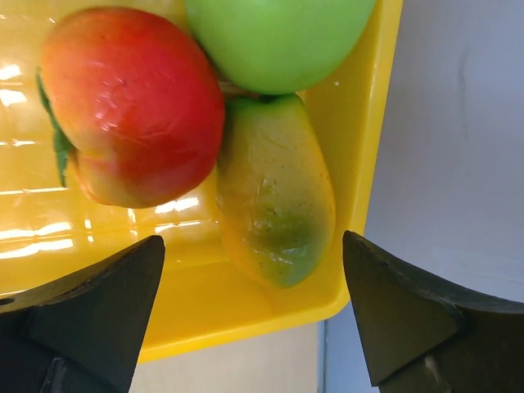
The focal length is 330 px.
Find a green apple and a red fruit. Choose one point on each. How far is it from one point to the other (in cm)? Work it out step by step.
Green apple: pixel (274, 40), depth ≈ 12.3 cm
Red fruit: pixel (131, 106), depth ≈ 11.1 cm
Gap across the image ≈ 5.7 cm
Depth gap = 12.3 - 11.1 = 1.2 cm
Straight-line distance = √(gap across the image² + depth gap²) = √(5.7² + 1.2²) = 5.8 cm
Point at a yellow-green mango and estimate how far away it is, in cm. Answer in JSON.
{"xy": [274, 196], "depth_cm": 15.1}
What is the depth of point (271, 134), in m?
0.15
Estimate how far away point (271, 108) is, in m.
0.15
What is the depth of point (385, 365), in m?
0.10
